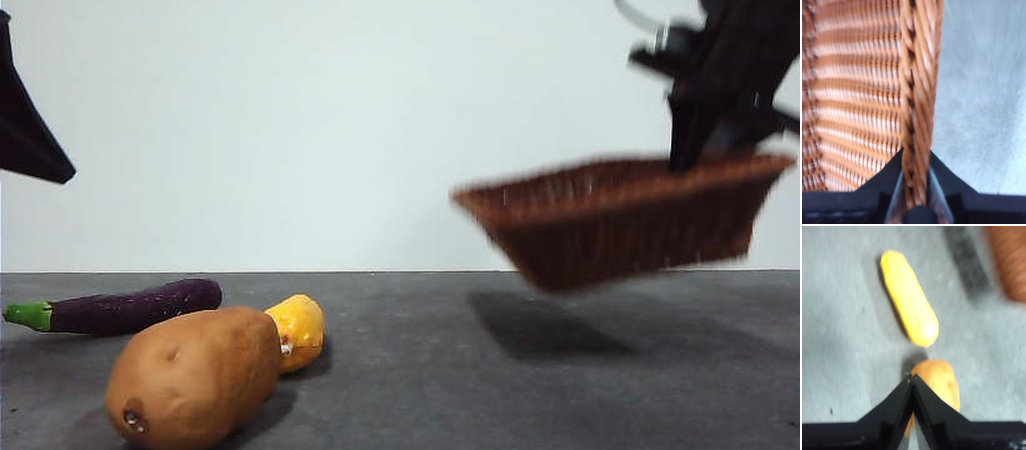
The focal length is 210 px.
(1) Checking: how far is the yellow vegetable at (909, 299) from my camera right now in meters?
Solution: 0.267 m.
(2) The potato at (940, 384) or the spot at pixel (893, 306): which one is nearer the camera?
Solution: The potato at (940, 384).
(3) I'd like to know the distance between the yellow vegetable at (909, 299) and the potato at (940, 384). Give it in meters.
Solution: 0.112 m.
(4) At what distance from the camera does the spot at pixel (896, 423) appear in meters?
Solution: 0.079 m.
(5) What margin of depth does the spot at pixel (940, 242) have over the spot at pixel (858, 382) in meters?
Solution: 0.166 m.
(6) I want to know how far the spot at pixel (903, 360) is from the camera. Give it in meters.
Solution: 0.279 m.
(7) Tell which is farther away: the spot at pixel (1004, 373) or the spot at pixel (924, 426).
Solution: The spot at pixel (1004, 373).
